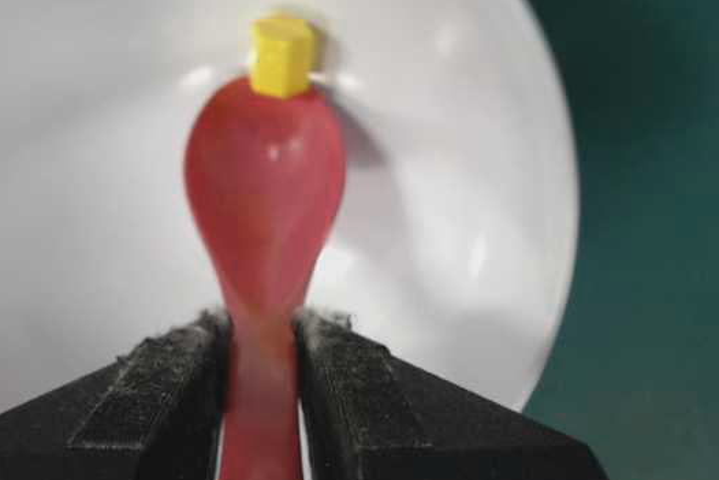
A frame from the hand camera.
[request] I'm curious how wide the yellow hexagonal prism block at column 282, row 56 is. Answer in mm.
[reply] 13 millimeters
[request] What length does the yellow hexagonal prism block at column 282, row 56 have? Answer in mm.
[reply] It measures roughly 18 millimeters.
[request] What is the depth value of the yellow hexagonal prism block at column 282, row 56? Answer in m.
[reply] 0.194 meters, roughly.
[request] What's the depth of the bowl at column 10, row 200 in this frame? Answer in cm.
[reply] Roughly 21.7 centimeters from the viewpoint.
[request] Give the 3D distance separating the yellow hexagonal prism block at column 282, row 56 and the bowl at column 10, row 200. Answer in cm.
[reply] Approximately 7.6 centimeters.
